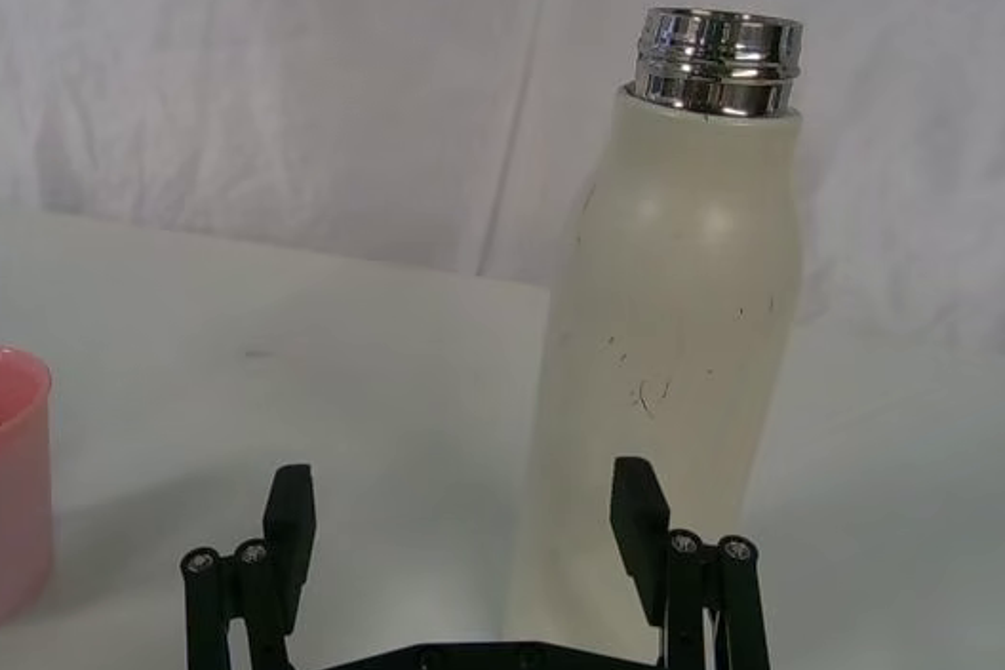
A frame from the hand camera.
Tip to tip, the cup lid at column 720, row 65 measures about 3.8 cm.
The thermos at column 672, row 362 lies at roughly 19.4 cm from the camera.
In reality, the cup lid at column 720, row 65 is 2.4 cm wide.
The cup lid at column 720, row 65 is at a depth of 17.5 cm.
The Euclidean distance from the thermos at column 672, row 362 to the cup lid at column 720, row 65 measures 7.5 cm.
